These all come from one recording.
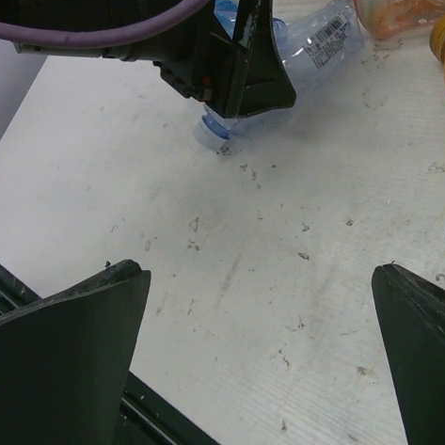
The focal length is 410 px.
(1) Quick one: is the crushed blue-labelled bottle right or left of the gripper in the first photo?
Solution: right
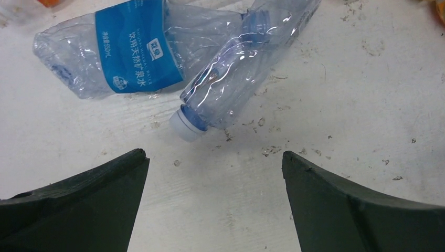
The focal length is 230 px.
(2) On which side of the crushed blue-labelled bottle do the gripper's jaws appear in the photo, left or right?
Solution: right
